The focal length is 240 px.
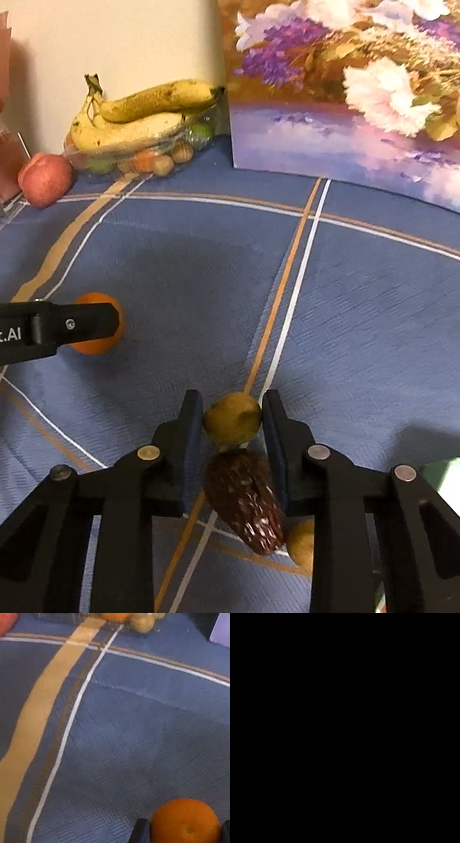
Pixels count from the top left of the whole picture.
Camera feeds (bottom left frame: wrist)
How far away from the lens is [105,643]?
234mm

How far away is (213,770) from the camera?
0.165 metres

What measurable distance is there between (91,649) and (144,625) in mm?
61

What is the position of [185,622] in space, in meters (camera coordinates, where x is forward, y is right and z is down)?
(0.265, 0.078, -0.134)

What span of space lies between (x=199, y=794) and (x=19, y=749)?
0.140 metres

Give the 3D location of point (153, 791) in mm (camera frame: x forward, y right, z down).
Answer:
(158, 26, 44)

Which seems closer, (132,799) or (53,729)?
(132,799)

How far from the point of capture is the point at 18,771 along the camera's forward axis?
0.165m

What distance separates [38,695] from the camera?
19.9 centimetres

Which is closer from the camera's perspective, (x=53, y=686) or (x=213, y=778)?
(x=213, y=778)

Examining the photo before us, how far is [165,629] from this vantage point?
0.254 metres

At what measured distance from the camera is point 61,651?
0.228 m

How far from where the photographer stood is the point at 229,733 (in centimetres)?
18.2

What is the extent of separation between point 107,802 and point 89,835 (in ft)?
0.083

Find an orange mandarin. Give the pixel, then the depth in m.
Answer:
(185, 833), 0.100 m

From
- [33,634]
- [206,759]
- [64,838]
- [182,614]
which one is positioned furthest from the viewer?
[182,614]

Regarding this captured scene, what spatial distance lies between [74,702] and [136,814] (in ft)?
0.336

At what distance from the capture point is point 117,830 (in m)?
0.145
